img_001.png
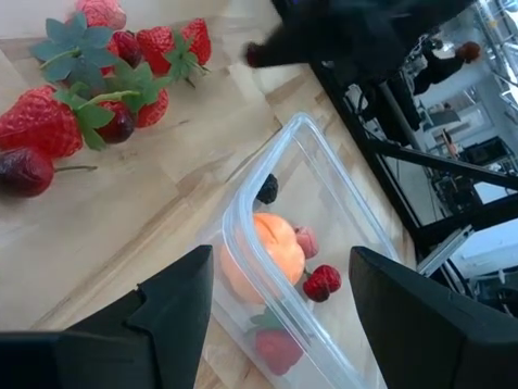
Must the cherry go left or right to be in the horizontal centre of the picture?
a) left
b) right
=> b
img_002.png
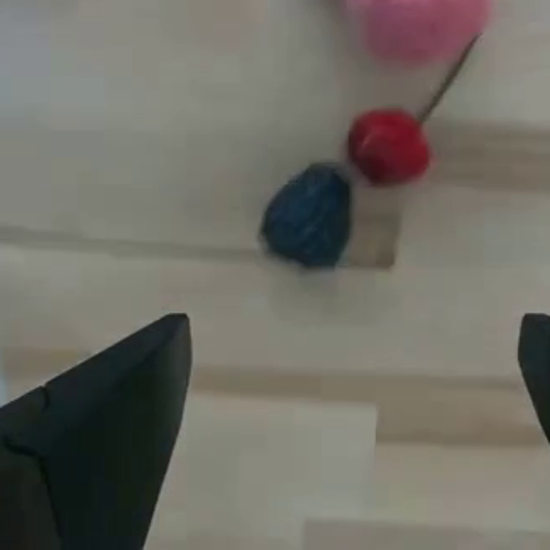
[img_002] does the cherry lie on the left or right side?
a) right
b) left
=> a
